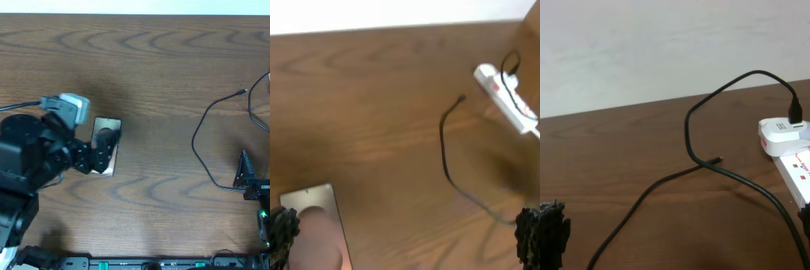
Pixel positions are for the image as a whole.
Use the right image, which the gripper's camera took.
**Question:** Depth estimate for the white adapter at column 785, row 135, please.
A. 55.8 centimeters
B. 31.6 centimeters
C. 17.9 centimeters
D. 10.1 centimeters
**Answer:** B. 31.6 centimeters

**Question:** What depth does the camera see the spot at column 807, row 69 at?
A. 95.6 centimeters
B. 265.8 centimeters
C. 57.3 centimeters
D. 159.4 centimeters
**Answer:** C. 57.3 centimeters

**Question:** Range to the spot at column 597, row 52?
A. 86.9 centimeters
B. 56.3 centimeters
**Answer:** B. 56.3 centimeters

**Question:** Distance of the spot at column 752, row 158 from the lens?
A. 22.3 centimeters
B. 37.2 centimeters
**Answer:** B. 37.2 centimeters

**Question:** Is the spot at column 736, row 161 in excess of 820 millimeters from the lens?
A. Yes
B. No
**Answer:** B. No

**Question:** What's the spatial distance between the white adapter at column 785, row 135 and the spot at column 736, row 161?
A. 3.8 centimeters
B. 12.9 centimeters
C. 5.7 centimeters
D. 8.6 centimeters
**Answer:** D. 8.6 centimeters

